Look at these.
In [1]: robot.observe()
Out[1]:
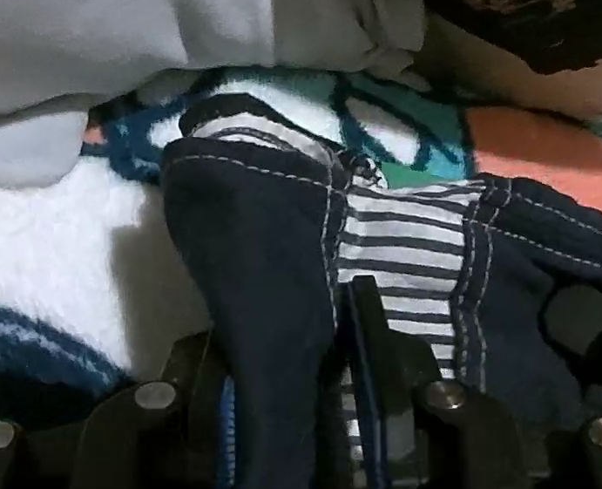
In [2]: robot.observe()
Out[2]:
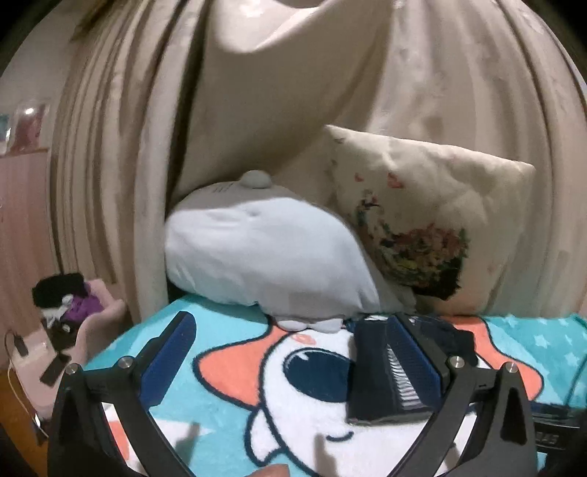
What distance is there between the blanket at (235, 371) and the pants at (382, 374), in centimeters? 16.4 cm.
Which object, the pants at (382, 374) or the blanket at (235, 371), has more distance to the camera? The blanket.
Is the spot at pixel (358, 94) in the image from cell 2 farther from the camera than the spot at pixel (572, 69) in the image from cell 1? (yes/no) Yes.
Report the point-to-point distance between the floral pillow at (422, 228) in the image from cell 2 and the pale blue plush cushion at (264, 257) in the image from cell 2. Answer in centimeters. 22.9 cm.
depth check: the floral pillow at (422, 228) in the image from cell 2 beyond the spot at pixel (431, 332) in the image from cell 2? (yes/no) Yes.
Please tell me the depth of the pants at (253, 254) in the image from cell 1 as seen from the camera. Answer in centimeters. 11.4 cm.
